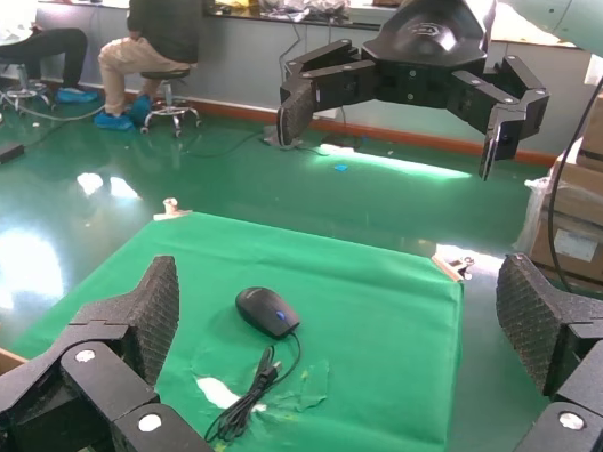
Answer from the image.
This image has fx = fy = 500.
Prompt: what is distance of the black mouse at <266, 311> to the camera
In centimetres, please.
Response: Approximately 72.9 cm.

Prompt: What is the direct line distance between the black mouse at <266, 311> and pixel <512, 101> (centimetres)?
Response: Approximately 51.9 cm.

Prompt: Tell me the distance from the viewpoint to pixel <300, 74>. In centimetres, please.
Response: Approximately 32.2 cm.

Prompt: Could you check which is nearer to the camera, pixel <363, 306> or pixel <512, 101>?
Response: Pixel <512, 101>.

Prompt: Figure out whether pixel <23, 402> or pixel <306, 352> is nearer the camera.
Response: Pixel <23, 402>.

